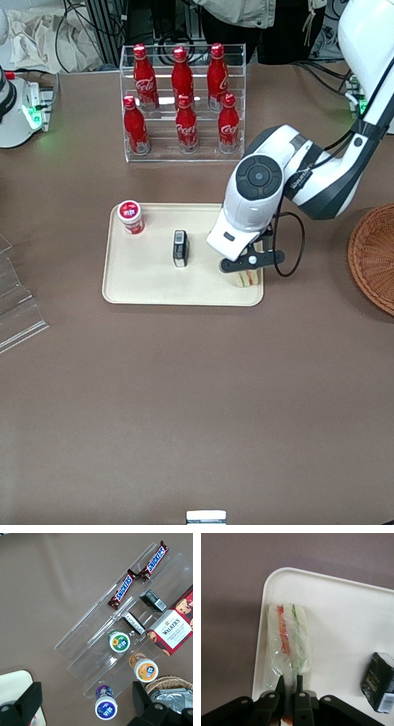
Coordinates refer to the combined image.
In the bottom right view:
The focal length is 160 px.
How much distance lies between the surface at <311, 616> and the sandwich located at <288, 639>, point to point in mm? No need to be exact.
Estimated: 82 mm.
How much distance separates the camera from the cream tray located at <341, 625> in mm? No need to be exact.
233 mm or so.
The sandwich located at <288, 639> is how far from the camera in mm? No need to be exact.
Somewhere near 161 mm.
